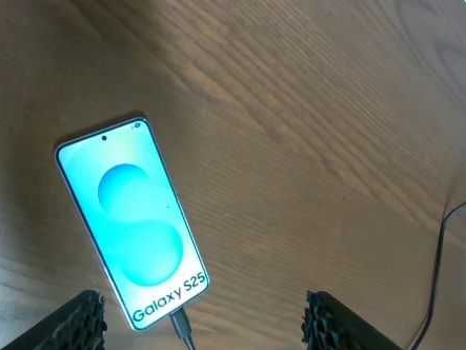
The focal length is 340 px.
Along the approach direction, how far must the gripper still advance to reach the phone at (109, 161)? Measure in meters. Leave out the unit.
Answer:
0.149
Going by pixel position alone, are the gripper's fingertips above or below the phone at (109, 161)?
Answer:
Below
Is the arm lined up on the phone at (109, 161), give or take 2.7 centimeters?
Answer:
No
